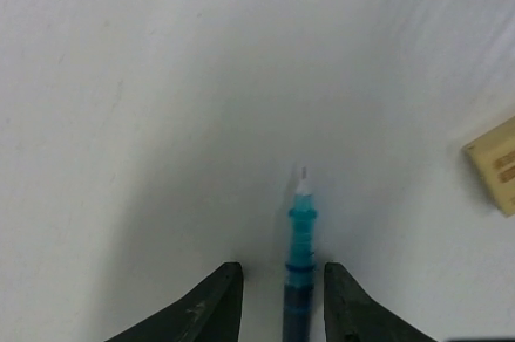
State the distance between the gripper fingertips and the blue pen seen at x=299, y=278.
roughly 0.9 centimetres
